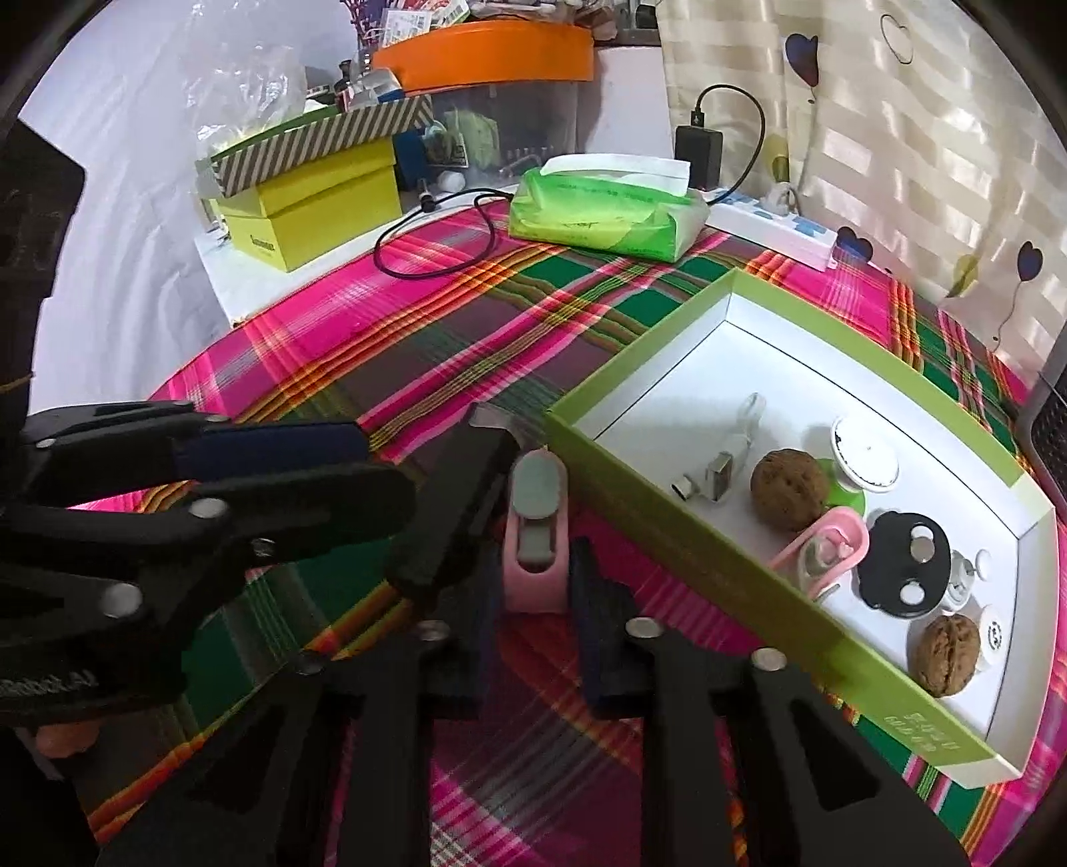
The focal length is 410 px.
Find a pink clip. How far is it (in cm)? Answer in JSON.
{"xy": [535, 588], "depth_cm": 10.5}
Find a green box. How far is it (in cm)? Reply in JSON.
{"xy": [850, 669], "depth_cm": 7.7}
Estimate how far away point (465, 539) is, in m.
0.12
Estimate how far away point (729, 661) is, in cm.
6.9
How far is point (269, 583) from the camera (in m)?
0.13
